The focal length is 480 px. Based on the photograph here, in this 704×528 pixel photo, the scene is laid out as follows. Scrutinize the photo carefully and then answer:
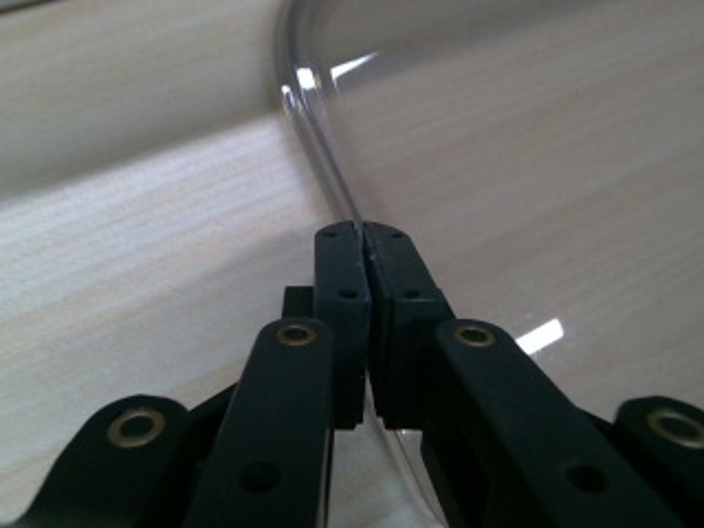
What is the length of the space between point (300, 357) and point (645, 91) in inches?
5.37

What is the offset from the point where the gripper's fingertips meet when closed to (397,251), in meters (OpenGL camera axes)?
(0.005, 0.004, 0.018)

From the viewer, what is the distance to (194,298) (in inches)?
4.30

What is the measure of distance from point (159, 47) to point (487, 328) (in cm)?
10.3

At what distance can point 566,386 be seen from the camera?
124 mm

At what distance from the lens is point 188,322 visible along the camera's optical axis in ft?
0.355

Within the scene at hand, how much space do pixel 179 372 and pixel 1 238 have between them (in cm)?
5.0

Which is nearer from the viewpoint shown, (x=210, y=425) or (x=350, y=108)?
(x=210, y=425)

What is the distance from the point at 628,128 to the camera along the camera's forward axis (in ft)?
0.460

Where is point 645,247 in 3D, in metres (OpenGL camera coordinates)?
(0.080, 0.005, -0.134)

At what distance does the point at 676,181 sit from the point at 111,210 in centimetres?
15.2

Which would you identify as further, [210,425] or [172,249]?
[172,249]

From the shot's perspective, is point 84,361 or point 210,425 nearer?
point 210,425

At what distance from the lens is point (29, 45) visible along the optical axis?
110 mm

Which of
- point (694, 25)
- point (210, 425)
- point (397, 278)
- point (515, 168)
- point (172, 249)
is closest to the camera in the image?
point (210, 425)

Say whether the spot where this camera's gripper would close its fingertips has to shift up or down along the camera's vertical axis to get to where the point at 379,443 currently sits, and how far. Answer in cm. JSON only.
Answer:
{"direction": "down", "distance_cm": 4.0}

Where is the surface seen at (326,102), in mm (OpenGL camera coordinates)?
(-7, 42, -123)

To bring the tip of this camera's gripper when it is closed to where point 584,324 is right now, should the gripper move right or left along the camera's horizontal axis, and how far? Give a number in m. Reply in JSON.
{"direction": "right", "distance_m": 0.057}

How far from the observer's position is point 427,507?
113 millimetres

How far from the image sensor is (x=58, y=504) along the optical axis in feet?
0.153

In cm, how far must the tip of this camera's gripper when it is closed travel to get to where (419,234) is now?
1.9

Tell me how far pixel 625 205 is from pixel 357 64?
0.273ft

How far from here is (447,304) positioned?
0.081 meters

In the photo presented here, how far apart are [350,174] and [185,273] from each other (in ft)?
0.155

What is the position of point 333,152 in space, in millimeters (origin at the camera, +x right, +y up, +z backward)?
(-5, 28, -121)

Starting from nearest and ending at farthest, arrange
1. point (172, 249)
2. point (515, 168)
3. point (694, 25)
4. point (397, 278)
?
point (397, 278) < point (172, 249) < point (515, 168) < point (694, 25)

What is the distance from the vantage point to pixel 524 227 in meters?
0.128
